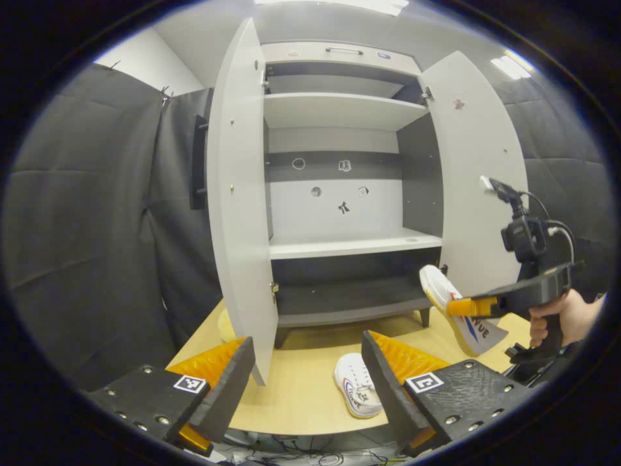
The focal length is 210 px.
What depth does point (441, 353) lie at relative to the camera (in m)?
0.38

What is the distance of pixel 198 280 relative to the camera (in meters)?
0.85

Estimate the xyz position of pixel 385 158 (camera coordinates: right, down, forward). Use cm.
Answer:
(28.5, -32.1, 69.9)

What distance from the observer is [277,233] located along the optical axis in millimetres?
698

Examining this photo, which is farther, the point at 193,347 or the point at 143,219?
the point at 143,219

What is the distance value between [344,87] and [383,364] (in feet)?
2.76

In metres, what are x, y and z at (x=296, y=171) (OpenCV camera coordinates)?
(-0.047, -0.239, 0.674)

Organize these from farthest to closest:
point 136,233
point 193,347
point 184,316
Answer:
point 184,316 > point 136,233 > point 193,347

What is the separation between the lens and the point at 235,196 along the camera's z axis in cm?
24.1

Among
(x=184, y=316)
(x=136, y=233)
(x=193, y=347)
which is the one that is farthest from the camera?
(x=184, y=316)

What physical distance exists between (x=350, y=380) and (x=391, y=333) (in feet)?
0.82

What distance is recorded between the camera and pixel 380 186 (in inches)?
28.02

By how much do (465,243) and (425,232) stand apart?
0.18 m

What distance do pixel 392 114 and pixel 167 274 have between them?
1205 mm

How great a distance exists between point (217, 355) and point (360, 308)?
19.09 inches

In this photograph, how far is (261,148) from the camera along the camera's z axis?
41.5 centimetres

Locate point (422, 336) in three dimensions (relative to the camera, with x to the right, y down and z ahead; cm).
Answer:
(33.1, 34.1, 47.0)

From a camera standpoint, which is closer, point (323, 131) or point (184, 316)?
point (323, 131)

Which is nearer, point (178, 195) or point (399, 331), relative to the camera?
point (399, 331)

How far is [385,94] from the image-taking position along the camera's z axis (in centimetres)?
59.5

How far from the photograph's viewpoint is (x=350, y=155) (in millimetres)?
685

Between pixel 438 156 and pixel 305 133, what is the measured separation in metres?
0.45

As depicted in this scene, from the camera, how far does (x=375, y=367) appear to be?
99mm
